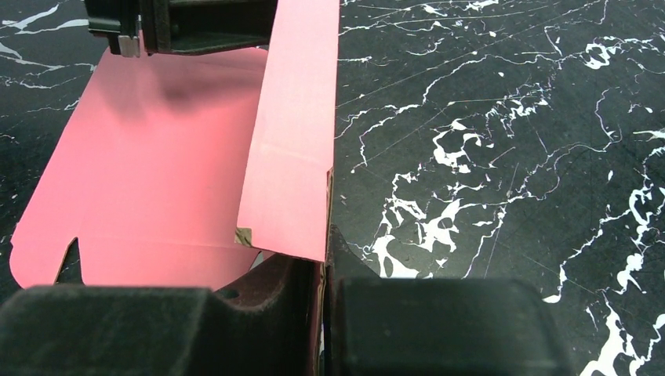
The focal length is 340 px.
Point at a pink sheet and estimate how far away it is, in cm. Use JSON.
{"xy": [289, 164], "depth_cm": 9.4}
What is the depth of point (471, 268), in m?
0.17
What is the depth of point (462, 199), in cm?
19.4
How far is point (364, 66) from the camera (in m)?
0.23
